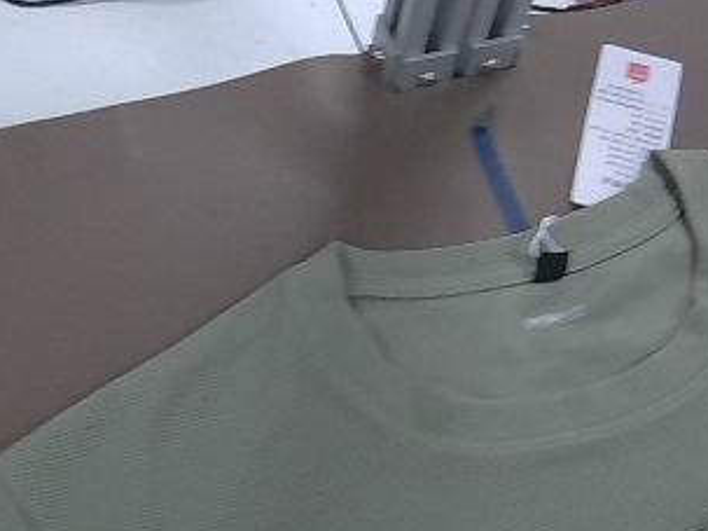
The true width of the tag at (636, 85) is 0.041 metres.
